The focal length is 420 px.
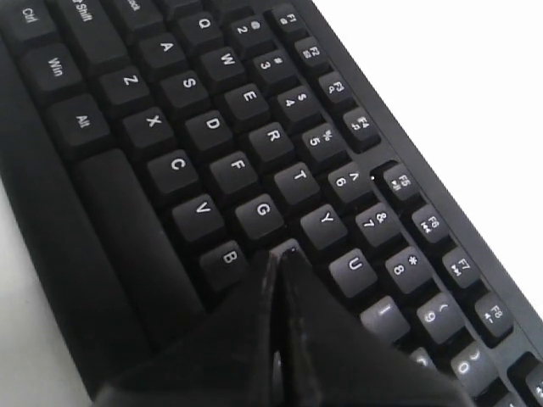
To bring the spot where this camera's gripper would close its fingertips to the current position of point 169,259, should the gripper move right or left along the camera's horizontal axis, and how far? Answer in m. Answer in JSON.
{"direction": "left", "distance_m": 0.035}

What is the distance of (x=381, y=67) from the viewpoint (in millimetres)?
218

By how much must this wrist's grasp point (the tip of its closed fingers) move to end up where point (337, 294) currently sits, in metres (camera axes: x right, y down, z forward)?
(0.021, 0.004, 0.024)

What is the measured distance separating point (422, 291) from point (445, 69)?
13.2cm

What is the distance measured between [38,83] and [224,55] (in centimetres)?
6.8

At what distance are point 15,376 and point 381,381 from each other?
0.408 feet

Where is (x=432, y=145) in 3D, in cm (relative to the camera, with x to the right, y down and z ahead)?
(7.9, -2.0, 20.7)

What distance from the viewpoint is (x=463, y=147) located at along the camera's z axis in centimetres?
21.1

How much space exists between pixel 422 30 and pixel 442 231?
0.423ft

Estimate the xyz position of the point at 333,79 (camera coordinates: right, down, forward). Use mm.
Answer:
(26, -45, 176)

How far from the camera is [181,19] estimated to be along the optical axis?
171 mm

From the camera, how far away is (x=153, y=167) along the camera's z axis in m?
0.145

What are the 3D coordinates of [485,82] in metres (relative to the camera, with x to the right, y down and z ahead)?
(0.118, -0.057, 0.231)

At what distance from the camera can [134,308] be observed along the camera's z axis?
0.131m

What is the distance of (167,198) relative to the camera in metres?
0.143

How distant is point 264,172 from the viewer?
0.511ft

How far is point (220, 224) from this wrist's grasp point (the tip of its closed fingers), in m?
0.036

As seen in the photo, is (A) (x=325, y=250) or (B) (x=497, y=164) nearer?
(A) (x=325, y=250)

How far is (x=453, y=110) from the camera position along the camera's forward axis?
0.218 meters

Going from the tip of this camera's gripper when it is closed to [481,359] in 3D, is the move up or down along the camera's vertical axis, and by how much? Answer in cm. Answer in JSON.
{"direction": "down", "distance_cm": 2.6}

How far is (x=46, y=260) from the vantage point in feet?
0.439

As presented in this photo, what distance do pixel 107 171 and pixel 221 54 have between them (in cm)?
6.5

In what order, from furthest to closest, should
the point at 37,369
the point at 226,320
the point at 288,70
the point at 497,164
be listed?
the point at 497,164
the point at 288,70
the point at 37,369
the point at 226,320

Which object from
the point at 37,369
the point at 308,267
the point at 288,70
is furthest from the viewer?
the point at 288,70

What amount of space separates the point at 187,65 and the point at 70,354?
0.109 m

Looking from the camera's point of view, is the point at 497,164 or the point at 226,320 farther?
the point at 497,164

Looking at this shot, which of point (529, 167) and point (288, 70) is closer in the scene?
point (288, 70)
